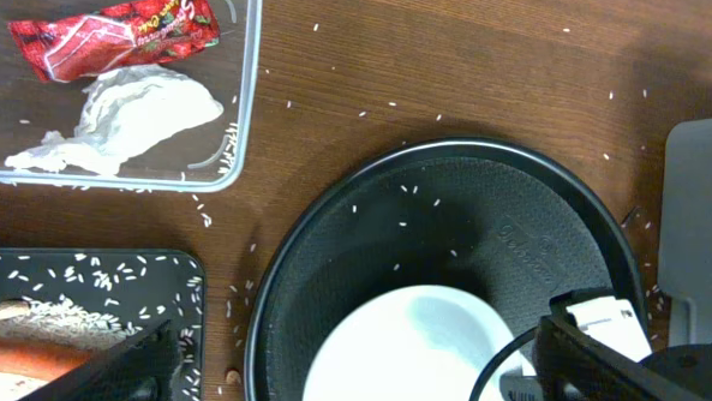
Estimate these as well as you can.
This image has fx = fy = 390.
Query: How far away from the viewer does pixel 591,279 sit?
Options: 10.0 inches | 14.5 inches | 4.7 inches | 6.8 inches
Result: 14.5 inches
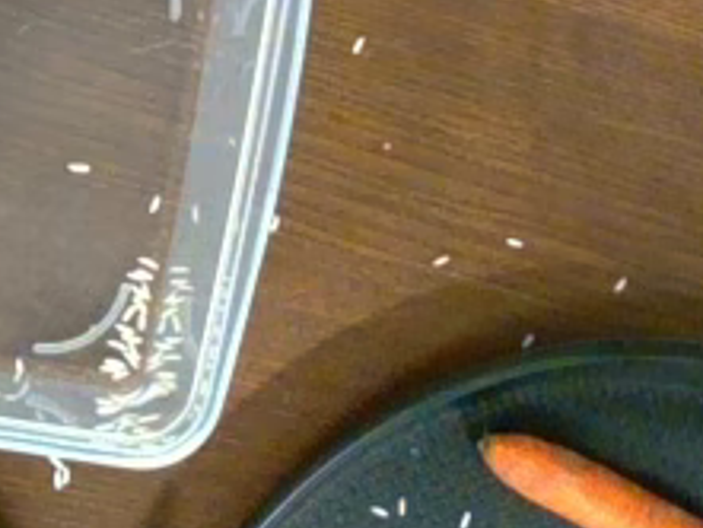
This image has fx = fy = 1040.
Query: How far away from the viewer does pixel 297,262 sit?
Options: 14.3 inches | 9.4 inches
Result: 14.3 inches
